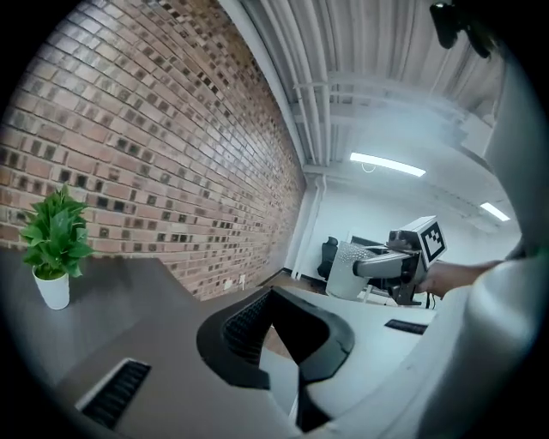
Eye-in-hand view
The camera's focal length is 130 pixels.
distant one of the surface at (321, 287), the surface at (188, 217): the surface at (321, 287)
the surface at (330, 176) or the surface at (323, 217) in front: the surface at (330, 176)
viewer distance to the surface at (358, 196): 276 cm
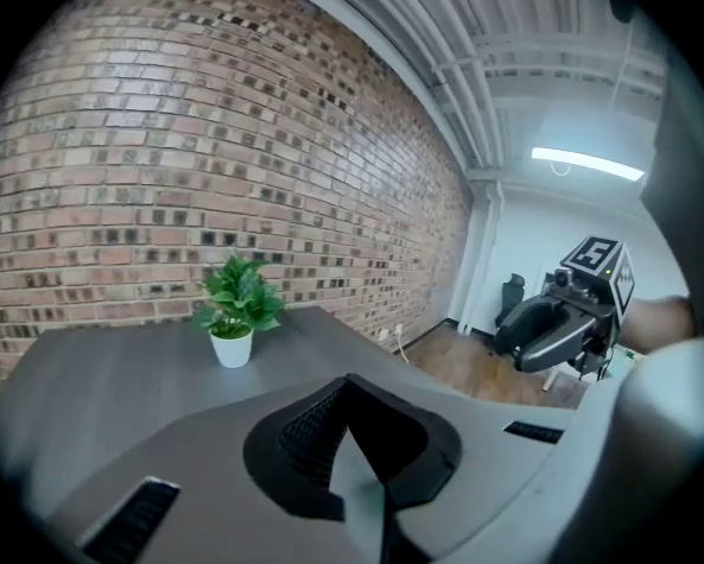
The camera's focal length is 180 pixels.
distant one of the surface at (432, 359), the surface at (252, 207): the surface at (432, 359)
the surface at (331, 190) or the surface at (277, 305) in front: the surface at (277, 305)
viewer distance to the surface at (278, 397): 34 cm
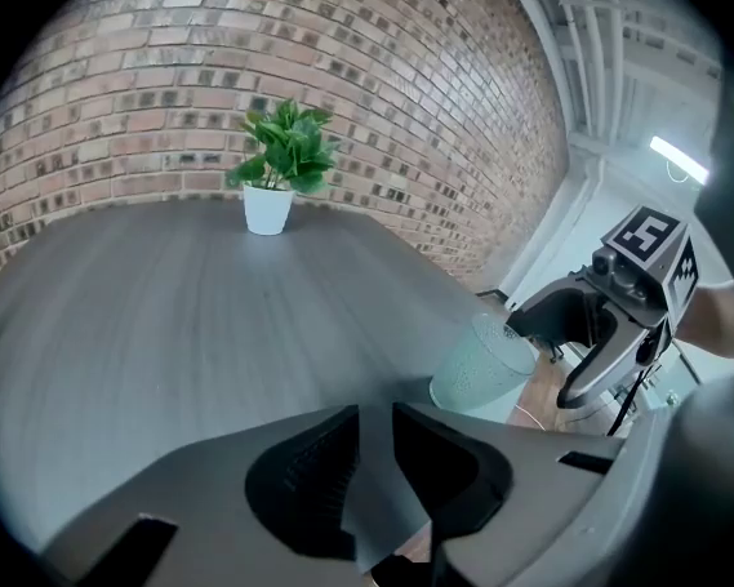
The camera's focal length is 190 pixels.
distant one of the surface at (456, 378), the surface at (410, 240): the surface at (410, 240)
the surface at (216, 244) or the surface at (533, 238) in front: the surface at (216, 244)
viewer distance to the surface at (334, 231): 53 cm
